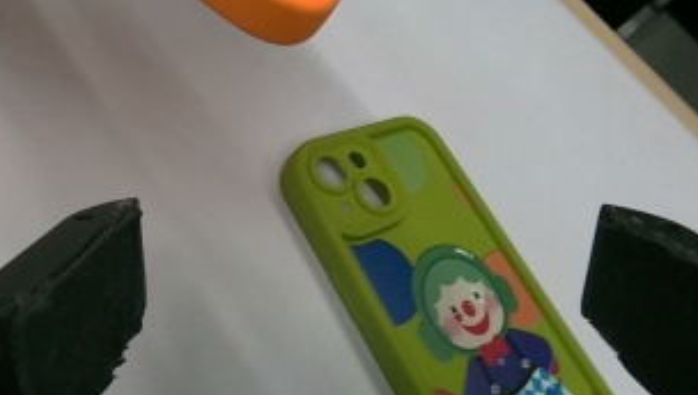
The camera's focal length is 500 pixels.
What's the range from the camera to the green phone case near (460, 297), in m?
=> Close to 0.179 m.
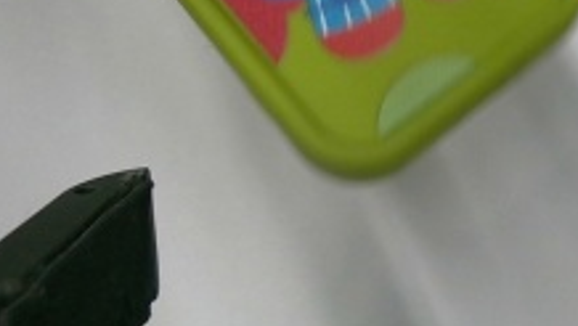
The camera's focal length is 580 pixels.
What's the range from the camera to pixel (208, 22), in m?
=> Close to 0.115 m.
